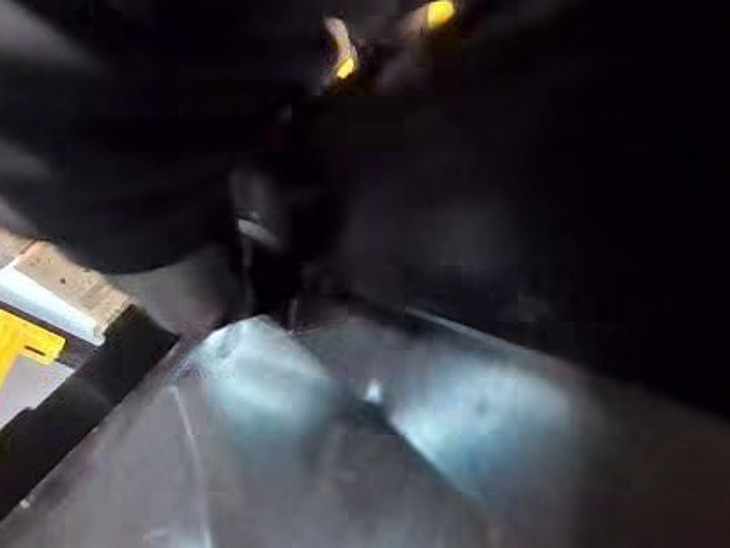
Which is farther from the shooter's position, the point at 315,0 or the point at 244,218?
the point at 244,218

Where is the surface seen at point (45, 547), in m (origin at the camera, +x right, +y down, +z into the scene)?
(-0.067, 0.058, 0.121)

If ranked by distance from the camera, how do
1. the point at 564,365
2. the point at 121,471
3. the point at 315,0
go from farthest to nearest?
the point at 121,471, the point at 564,365, the point at 315,0

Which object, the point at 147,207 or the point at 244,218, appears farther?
the point at 244,218

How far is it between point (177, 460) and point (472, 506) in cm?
4.6

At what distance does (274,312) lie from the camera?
0.106m

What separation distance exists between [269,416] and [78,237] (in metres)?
0.040

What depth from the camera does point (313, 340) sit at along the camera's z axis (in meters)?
0.100

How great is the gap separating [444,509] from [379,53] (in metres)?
0.068

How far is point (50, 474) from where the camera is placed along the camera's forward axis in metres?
0.129

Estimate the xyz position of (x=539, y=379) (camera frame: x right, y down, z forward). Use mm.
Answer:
(24, 15, 77)

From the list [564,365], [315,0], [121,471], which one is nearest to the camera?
[315,0]

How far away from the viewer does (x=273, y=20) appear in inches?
2.18

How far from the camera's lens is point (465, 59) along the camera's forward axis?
8.7 cm

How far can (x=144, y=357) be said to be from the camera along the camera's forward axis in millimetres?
133

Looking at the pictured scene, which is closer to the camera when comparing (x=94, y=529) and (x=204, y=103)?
(x=204, y=103)

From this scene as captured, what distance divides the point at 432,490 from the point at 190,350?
51 mm

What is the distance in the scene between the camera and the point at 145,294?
0.286 ft

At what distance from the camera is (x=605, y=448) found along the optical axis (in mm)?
69

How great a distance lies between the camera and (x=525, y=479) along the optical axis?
2.90 inches

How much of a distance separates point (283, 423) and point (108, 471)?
0.116ft

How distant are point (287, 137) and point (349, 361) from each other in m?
0.040

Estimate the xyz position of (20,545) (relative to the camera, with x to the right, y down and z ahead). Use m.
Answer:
(-0.073, 0.058, 0.122)
